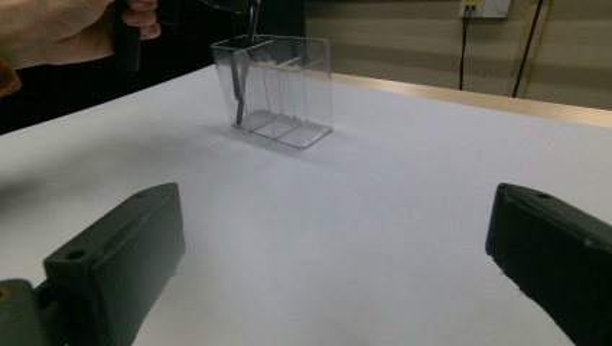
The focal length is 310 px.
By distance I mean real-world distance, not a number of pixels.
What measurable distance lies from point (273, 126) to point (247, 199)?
0.104 metres

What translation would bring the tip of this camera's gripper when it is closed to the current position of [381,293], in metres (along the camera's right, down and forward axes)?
(0.036, 0.065, 0.073)

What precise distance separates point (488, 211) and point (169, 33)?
0.947 meters

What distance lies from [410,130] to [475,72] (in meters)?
1.225

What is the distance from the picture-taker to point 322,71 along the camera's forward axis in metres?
0.317

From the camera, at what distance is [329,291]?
7.48 inches

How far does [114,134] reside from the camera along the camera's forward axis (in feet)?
1.378

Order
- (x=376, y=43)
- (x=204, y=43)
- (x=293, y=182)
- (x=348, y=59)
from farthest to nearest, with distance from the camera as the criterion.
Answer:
(x=348, y=59)
(x=376, y=43)
(x=204, y=43)
(x=293, y=182)

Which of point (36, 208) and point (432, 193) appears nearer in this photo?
point (432, 193)

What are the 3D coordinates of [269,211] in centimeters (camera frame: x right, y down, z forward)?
(-3.0, 3.2, 25.8)

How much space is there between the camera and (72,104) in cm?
78.2

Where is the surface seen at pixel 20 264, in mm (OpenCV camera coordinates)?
(-215, 70, 235)

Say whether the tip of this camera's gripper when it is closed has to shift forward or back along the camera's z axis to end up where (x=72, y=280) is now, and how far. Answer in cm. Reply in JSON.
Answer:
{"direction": "back", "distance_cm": 5.8}

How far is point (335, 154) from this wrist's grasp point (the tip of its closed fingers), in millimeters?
210

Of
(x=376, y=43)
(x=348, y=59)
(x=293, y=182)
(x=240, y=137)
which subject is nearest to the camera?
(x=293, y=182)

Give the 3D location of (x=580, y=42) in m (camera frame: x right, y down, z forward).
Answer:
(0.975, -0.461, 1.105)

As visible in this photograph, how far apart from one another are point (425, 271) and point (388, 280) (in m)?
0.024

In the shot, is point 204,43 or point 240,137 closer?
point 240,137

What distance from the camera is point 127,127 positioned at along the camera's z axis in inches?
17.23

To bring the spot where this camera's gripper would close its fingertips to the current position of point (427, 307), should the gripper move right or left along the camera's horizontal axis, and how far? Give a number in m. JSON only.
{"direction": "right", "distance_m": 0.060}

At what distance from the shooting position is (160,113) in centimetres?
47.1

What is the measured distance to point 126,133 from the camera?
1.376ft

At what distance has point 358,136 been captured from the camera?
347 millimetres

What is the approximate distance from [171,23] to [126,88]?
0.631m

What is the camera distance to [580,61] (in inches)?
44.43

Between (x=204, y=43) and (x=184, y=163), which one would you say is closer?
(x=184, y=163)

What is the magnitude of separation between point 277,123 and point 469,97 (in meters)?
0.299
